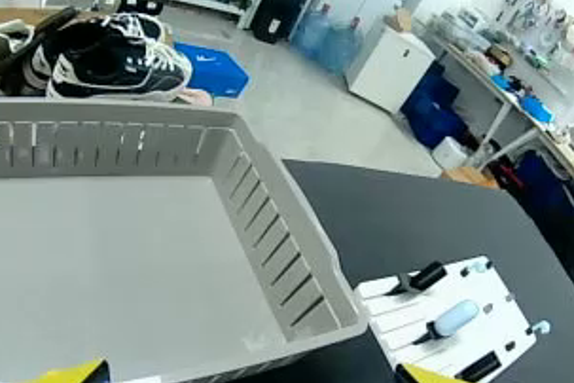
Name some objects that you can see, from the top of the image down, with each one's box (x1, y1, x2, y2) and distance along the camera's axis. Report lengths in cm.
1. black sneaker: [23, 13, 167, 91]; 55.3 cm
2. white cabinet: [345, 25, 434, 114]; 270.2 cm
3. black sneaker: [47, 28, 191, 100]; 56.3 cm
4. blue box: [176, 42, 250, 97]; 138.2 cm
5. white plastic container: [432, 137, 468, 171]; 264.9 cm
6. cardboard box: [441, 167, 498, 188]; 236.4 cm
7. white plastic board: [354, 256, 547, 383]; 44.2 cm

